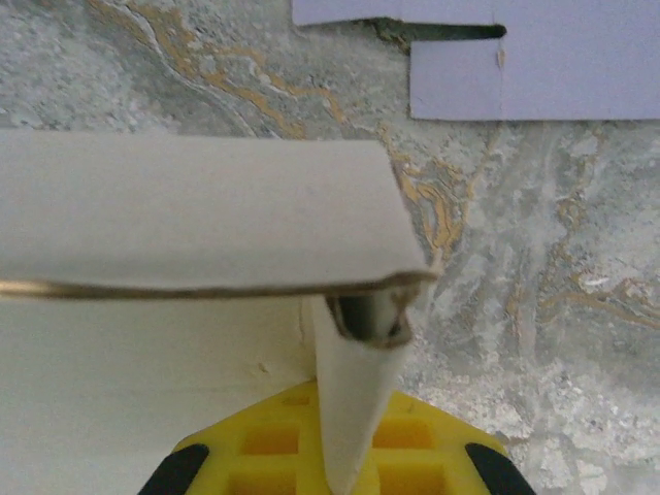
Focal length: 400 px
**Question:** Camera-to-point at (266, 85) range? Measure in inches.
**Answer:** Relative to the camera, the point at (266, 85) sits at a depth of 4.9 inches.

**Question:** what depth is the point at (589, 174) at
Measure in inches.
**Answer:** The point at (589, 174) appears at a camera distance of 5.7 inches.

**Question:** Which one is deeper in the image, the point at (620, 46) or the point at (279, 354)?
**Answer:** For the point at (279, 354) versus the point at (620, 46), the deeper object is the point at (620, 46).

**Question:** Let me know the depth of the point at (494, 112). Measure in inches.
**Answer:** The point at (494, 112) appears at a camera distance of 5.1 inches.

